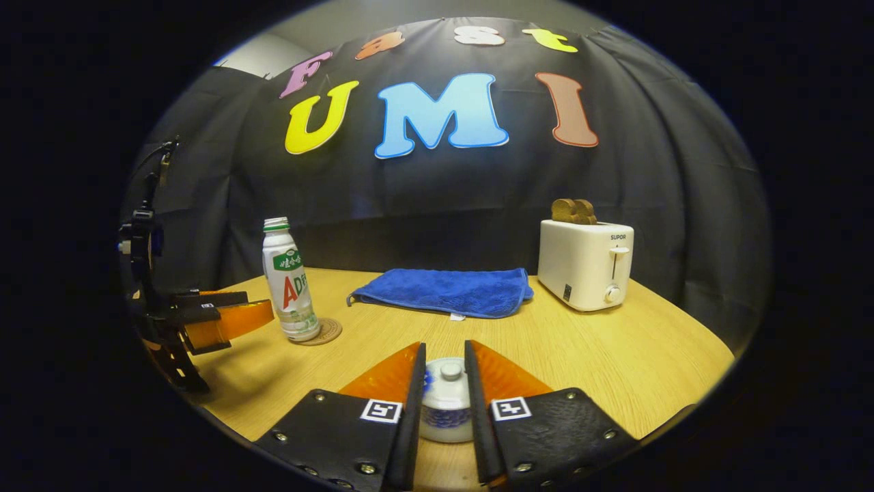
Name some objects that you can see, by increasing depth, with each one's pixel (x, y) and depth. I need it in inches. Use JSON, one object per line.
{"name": "white plastic bottle", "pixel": [282, 263], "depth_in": 8.8}
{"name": "white toaster", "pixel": [588, 267], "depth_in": 11.2}
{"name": "round wooden coaster", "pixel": [330, 329], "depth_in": 11.6}
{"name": "blue towel", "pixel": [486, 294], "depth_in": 14.5}
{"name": "blue letter M", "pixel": [467, 96], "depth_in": 18.5}
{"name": "yellow letter U", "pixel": [298, 140], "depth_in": 22.6}

